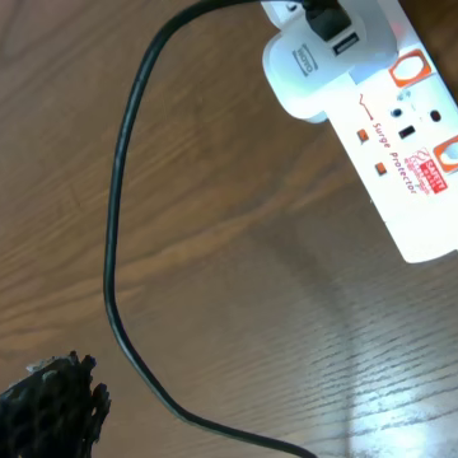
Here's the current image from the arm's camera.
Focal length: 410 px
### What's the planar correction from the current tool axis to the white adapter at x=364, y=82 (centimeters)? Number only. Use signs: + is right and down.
[+4.3, -5.1]

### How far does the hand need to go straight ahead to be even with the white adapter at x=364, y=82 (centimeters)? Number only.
15.4

